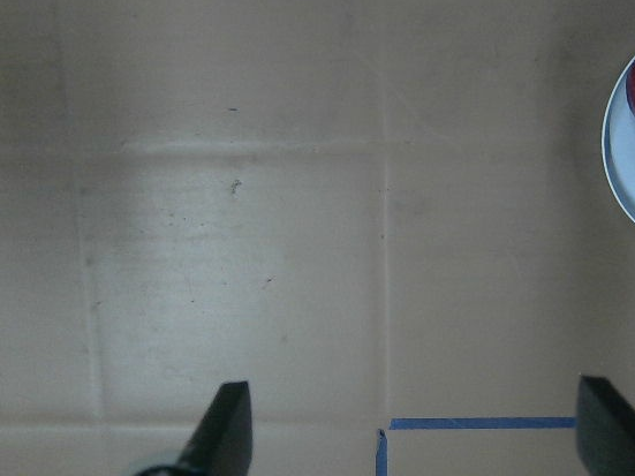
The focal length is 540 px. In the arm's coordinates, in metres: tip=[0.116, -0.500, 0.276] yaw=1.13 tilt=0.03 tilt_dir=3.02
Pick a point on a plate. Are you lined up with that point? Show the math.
Plate: at (629, 176)
Going straight down, the gripper lands at: (392, 245)
Offset right in the picture ≈ 0.188 m
Offset up in the picture ≈ 0.053 m
Picture right, in the arm's axes = (cos(yaw), sin(yaw)) = (cos(1.13), sin(1.13)) = (0.427, 0.904)
Picture up, in the arm's axes = (-sin(yaw), cos(yaw)) = (-0.904, 0.427)
Move = offset right × picture right + offset up × picture up = 0.188 × (0.427, 0.904) + 0.053 × (-0.904, 0.427) = (0.032, 0.193) m
Target = tip + move = (0.116, -0.500) + (0.032, 0.193) = (0.148, -0.307) m
Length of the move = √(0.032² + 0.193²) = 0.196 m
Lined up (within 0.02 m)? 0.196 ≥ 0.02, so no
